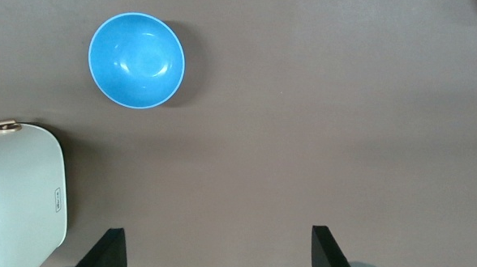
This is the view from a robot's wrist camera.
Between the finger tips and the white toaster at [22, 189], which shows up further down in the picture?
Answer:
The finger tips
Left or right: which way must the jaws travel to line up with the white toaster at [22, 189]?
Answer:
left
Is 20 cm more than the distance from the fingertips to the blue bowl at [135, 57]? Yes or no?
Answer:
No
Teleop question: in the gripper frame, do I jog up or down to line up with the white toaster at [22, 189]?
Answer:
down
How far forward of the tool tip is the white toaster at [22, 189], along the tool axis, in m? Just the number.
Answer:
0.252
